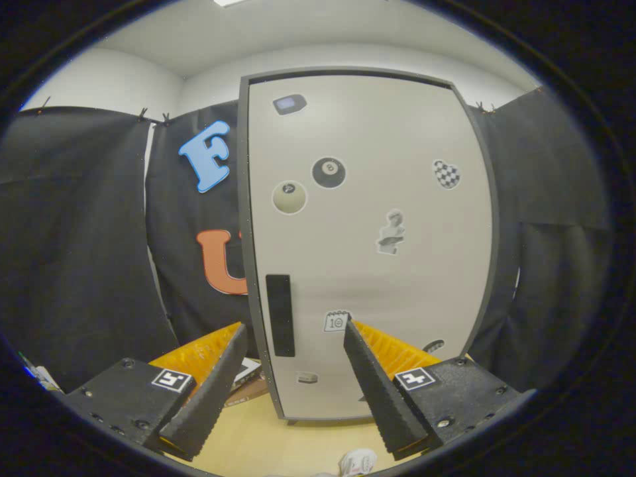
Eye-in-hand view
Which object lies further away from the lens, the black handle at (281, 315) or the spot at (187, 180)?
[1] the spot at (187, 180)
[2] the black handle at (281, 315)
[1] the spot at (187, 180)

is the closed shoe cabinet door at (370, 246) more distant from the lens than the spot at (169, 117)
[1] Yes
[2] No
[2] No

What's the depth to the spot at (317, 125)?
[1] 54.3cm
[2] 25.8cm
[2] 25.8cm

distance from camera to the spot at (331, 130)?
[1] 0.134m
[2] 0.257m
[2] 0.257m

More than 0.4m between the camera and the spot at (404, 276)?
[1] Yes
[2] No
[2] No

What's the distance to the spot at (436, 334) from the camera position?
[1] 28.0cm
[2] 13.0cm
[1] 28.0cm

